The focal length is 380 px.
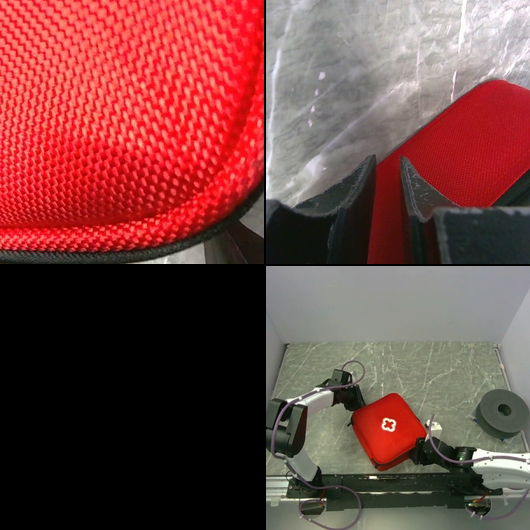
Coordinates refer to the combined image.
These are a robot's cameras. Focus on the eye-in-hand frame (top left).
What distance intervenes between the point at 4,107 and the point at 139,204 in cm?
3.1

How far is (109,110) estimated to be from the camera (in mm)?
67

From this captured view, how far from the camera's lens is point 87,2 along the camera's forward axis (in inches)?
2.66

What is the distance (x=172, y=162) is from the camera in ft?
0.21

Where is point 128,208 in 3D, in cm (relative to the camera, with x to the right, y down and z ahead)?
(-0.1, 1.4, 7.0)

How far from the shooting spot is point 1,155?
7.6 cm

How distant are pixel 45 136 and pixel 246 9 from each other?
41 mm

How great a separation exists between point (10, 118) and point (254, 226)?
113 millimetres

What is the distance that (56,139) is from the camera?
0.07 metres

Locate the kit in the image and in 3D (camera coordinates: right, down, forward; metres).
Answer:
[37, 78], at (-0.017, -0.010, 0.071)

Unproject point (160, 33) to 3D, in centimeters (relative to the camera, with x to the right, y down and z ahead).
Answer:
(0.5, -1.6, 6.4)

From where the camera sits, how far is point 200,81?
0.06 metres

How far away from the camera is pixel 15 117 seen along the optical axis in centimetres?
7.3

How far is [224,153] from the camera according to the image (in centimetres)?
6.3
